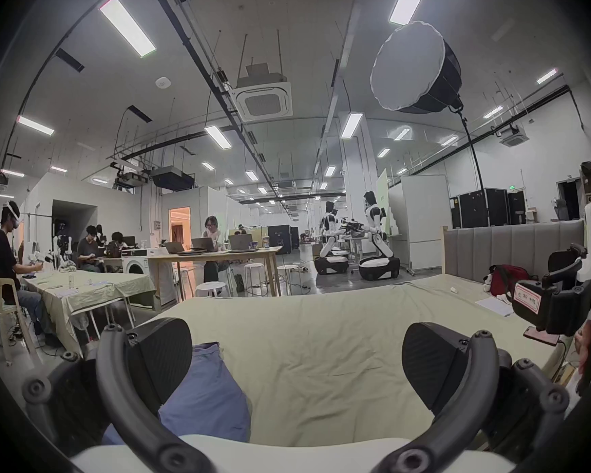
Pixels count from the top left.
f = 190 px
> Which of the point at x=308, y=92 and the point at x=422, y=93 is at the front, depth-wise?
The point at x=422, y=93.
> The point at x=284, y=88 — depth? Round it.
2.6 metres.
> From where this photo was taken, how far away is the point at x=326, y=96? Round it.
4.9 metres.
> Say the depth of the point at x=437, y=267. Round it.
3.0 metres.
